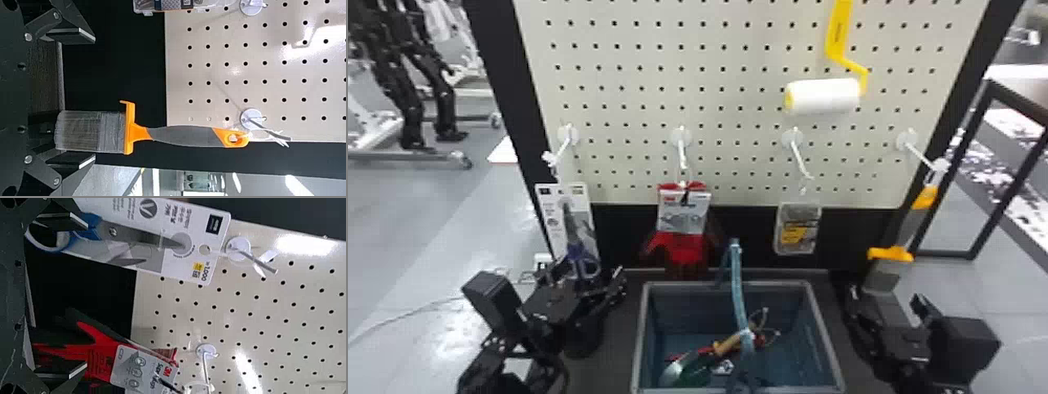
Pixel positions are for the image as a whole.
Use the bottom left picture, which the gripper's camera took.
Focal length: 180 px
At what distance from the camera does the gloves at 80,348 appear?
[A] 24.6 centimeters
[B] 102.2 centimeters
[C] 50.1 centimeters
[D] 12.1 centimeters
[A] 24.6 centimeters
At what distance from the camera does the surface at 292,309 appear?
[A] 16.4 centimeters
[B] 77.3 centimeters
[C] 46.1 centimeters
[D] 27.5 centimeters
[D] 27.5 centimeters
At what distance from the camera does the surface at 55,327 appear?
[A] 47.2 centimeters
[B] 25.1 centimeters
[B] 25.1 centimeters
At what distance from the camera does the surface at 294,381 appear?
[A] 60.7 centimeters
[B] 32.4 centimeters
[B] 32.4 centimeters
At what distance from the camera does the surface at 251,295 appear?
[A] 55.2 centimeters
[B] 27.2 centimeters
[B] 27.2 centimeters
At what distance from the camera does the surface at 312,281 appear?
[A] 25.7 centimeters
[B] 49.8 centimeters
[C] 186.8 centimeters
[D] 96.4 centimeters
[A] 25.7 centimeters
